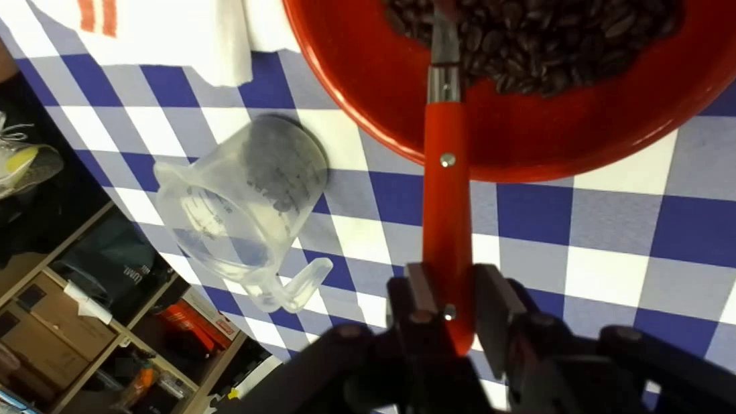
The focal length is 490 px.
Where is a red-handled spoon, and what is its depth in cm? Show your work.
Pixel: (446, 201)
Opposite edges: (424, 181), (469, 180)
Size in pixels = √((469 − 424)² + (181 − 180)²) = 45 px
Real size ≈ 1.5 cm
Depth = focal length × real size / size in pixels = 490 × 1.5 / 45 = 16.3 cm
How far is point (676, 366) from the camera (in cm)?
11.1
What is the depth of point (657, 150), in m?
0.229
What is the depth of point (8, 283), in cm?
182.8
